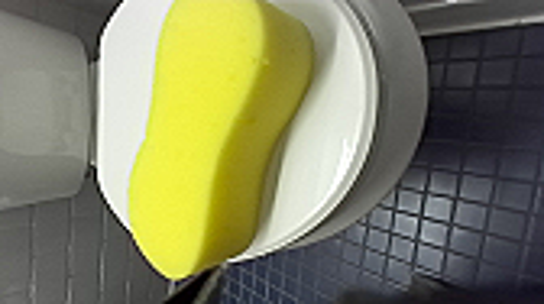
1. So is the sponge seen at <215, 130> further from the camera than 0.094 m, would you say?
yes
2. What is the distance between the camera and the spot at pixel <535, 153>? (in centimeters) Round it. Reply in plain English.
Measured from the camera, the spot at pixel <535, 153> is 47 cm away.
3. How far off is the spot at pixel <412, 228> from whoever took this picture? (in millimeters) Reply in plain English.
The estimated depth of the spot at pixel <412, 228> from the camera is 584 mm.
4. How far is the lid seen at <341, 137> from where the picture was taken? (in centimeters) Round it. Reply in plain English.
The estimated depth of the lid seen at <341, 137> from the camera is 20 cm.
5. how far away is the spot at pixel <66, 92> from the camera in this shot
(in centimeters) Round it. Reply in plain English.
The spot at pixel <66, 92> sits 49 cm from the camera.
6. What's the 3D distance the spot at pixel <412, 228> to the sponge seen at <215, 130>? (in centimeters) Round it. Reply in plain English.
The straight-line distance between the spot at pixel <412, 228> and the sponge seen at <215, 130> is 54 cm.
